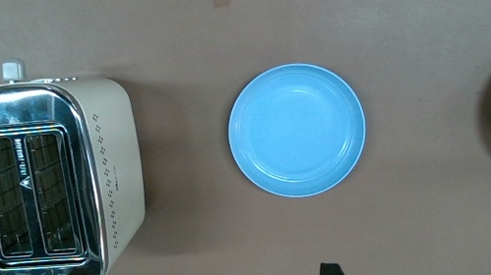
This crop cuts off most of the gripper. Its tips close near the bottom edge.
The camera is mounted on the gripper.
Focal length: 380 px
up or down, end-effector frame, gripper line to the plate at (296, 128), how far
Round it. To line the gripper up with the plate at (296, 128) in its own frame, it must move 1 in up.
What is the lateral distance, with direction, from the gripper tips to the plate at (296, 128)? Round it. The left-right offset of the plate at (296, 128) with respect to the end effector is 4 in right.
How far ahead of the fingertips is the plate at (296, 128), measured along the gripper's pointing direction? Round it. The gripper's remaining advance to be level with the plate at (296, 128) is 16 in.
